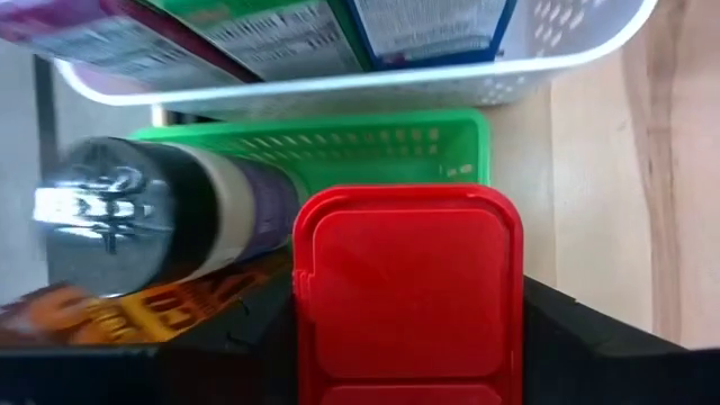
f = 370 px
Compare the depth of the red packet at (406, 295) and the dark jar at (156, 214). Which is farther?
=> the dark jar
